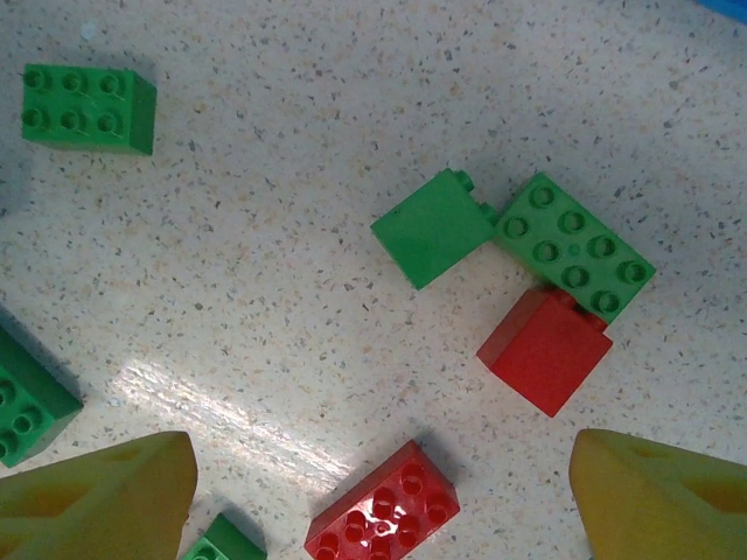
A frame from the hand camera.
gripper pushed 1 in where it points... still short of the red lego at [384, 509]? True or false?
true

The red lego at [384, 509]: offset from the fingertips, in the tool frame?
0.1 in to the right; 3.9 in down; 2.5 in forward

